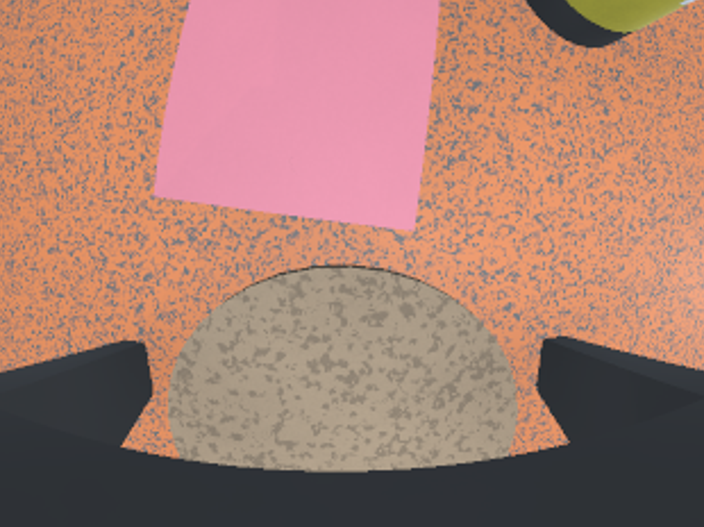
Query: How much distance separates the camera from pixel (480, 428)? Measure in inches. Number only.
Result: 4.2
Query: Camera-to-block at (316, 14) range? Measure in inches. Number only.
Result: 2.3
Query: What distance separates pixel (28, 130) from the camera? Measure in inches. Number only.
Result: 3.6
Query: dist the block at (316, 14) to pixel (418, 26)? Measure in inches. Number only.
Result: 0.7
Query: Estimate the distance that separates the coaster at (341, 378) and pixel (480, 428). Measure in inches. Number only.
Result: 1.7
Query: Given pixel (641, 53) and pixel (418, 26), return the one closer to the camera.
Result: pixel (418, 26)
Query: Need the closer of pixel (407, 123) and pixel (657, 346) to the camera.
Result: pixel (407, 123)
Query: Would you say the coaster at (341, 378) sits under 5 inches away from the camera? Write 1 for yes and 0 for no.
Result: 1
